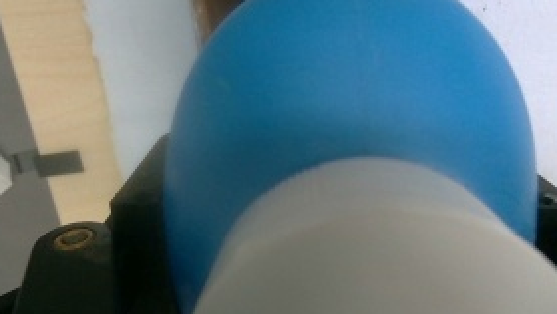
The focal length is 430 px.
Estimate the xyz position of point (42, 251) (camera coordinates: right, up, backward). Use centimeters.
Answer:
(-4.4, -1.8, -8.2)

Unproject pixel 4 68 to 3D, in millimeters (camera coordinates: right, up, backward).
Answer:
(-659, 214, -1032)

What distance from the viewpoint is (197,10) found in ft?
0.591

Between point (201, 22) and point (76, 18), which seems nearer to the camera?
point (201, 22)

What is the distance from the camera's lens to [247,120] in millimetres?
80

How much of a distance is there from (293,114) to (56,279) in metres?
0.050

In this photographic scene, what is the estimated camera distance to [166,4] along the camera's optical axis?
0.339 metres

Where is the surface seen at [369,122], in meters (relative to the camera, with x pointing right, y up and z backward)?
(0.016, 0.006, -0.077)

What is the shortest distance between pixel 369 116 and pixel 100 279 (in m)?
0.055

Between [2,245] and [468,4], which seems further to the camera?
[2,245]

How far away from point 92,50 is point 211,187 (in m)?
0.322

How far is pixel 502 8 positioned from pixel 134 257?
0.334m

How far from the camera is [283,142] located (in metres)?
0.078

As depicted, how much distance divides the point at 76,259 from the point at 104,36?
0.313m

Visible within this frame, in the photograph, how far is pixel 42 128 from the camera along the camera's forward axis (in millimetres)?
391

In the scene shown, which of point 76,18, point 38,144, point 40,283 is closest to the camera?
point 40,283

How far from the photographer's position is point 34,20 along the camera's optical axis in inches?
14.16

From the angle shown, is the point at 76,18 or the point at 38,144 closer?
the point at 76,18

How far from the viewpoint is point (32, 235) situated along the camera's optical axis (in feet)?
3.828

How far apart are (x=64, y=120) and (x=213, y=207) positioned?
35.5cm

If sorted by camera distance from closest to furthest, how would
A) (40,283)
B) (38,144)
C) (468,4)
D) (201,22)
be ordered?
(40,283) → (201,22) → (468,4) → (38,144)

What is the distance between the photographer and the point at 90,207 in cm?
41.2

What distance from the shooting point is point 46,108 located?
384mm
